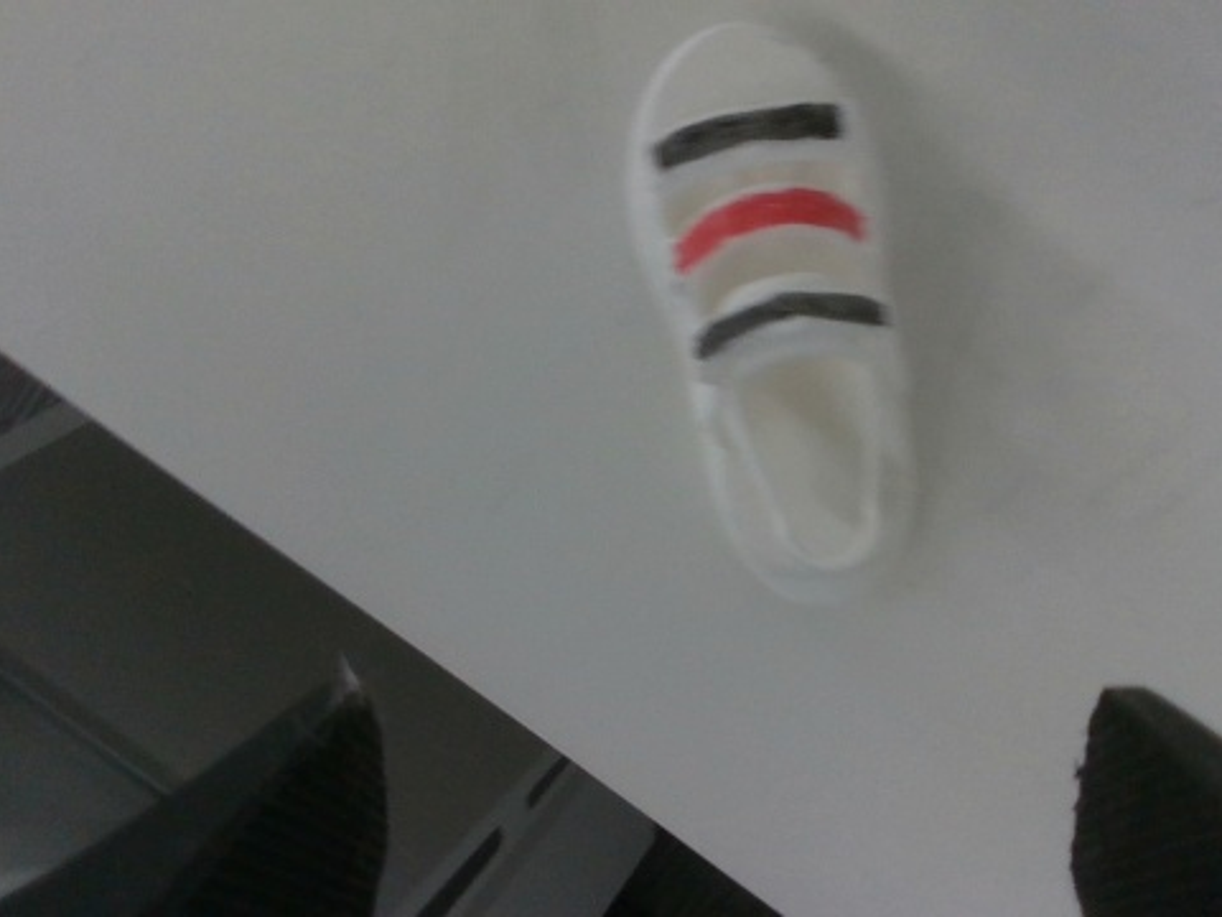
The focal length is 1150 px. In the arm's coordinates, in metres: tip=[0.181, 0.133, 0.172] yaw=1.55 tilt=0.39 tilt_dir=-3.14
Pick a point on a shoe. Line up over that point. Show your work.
Shoe: at (780, 306)
Spot straight below the gripper: (703, 618)
Gap right in the image ≈ 0.016 m
Gap up in the image ≈ 0.069 m
Image right, in the arm's axes = (cos(yaw), sin(yaw)) = (cos(1.55), sin(1.55)) = (0.021, 1.000)
Image up, in the arm's axes = (-sin(yaw), cos(yaw)) = (-1.000, 0.021)
Move = gap right × image right + gap up × image up = 0.016 × (0.021, 1.000) + 0.069 × (-1.000, 0.021) = (-0.069, 0.017) m
Target = tip + move = (0.181, 0.133) + (-0.069, 0.017) = (0.112, 0.150) m
Length of the move = √((-0.069)² + 0.017²) = 0.071 m
Lined up to begin with (within 0.02 m)? 0.071 ≥ 0.02, so no
